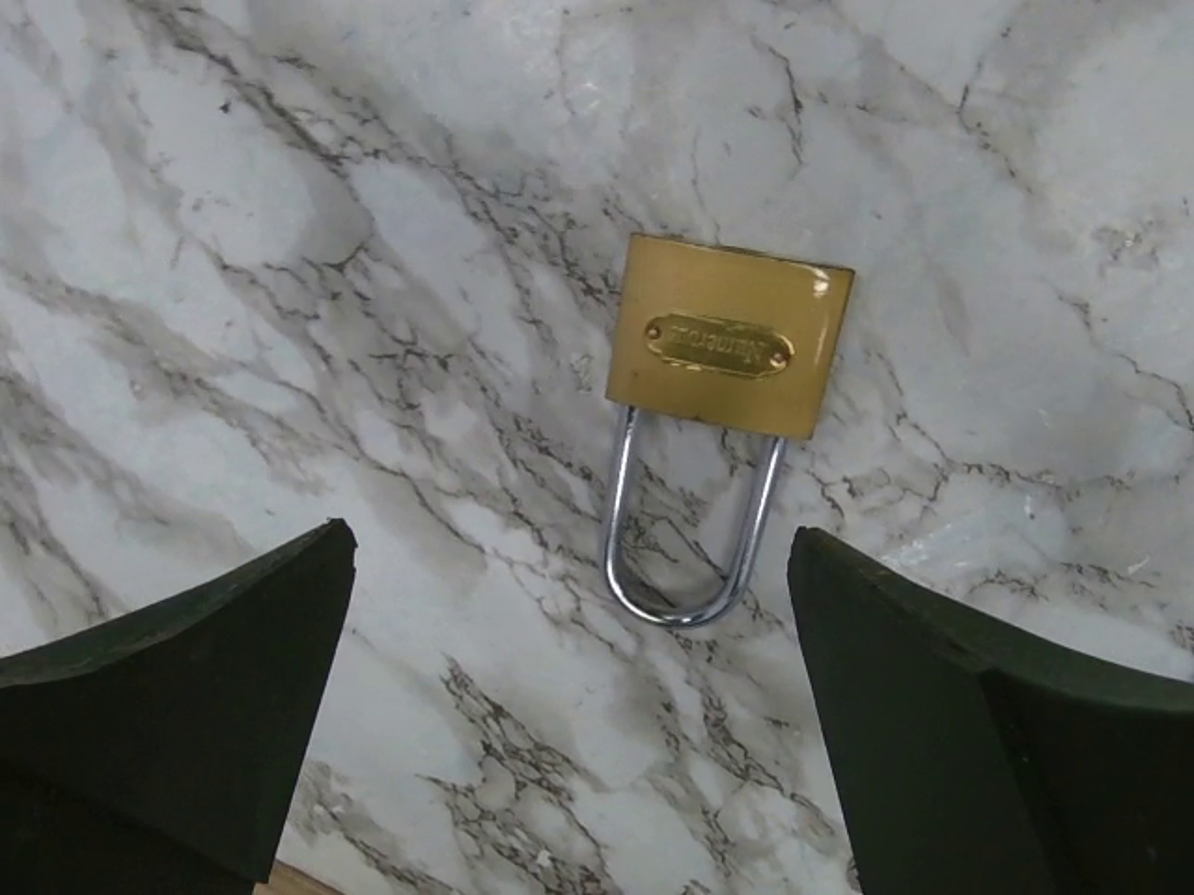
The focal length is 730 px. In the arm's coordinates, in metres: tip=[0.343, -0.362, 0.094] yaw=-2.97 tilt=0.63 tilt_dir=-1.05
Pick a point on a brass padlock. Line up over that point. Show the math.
Brass padlock: pixel (728, 330)
Where the gripper would land: (640, 450)
Error right in the picture: about 0.026 m
Error up in the picture: about 0.038 m
Picture right, in the arm's axes = (cos(yaw), sin(yaw)) = (cos(-2.97), sin(-2.97)) = (-0.985, -0.171)
Picture up, in the arm's axes = (-sin(yaw), cos(yaw)) = (0.171, -0.985)
Move = error right * picture right + error up * picture up = 0.026 * (-0.985, -0.171) + 0.038 * (0.171, -0.985) = (-0.019, -0.042) m
New position = tip + move = (0.343, -0.362) + (-0.019, -0.042) = (0.324, -0.404) m
Length of the move = sqrt((-0.019)^2 + (-0.042)^2) = 0.046 m
Already lined up (within 0.02 m)? 0.046 >= 0.02, so no
